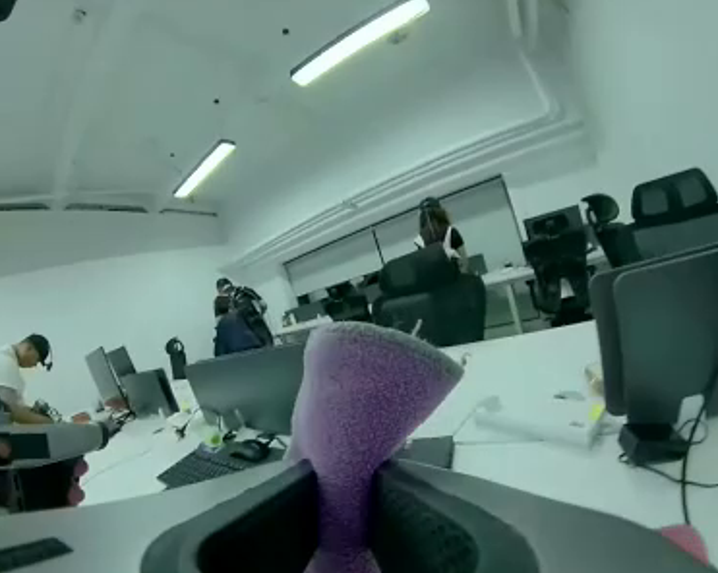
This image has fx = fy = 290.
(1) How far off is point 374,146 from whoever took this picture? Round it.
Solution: 11 ft
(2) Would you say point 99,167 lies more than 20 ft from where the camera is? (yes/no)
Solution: no
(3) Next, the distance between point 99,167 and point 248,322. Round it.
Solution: 10 ft
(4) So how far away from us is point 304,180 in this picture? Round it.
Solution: 13 ft
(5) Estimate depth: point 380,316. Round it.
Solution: 4 ft
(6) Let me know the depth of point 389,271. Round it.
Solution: 4 ft
